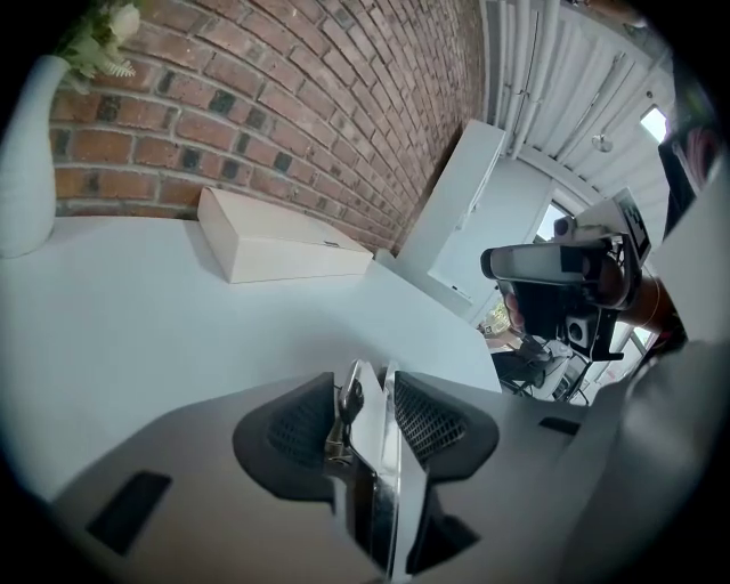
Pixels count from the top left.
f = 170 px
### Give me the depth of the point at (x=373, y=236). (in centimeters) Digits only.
92.1

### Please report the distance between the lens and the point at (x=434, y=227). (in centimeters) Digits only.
105.0

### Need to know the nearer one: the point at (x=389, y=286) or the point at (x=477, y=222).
point at (x=389, y=286)

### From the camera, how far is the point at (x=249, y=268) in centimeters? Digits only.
18.0

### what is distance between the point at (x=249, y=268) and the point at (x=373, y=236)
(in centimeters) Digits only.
80.9

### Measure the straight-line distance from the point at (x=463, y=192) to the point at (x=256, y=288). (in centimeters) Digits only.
124.3

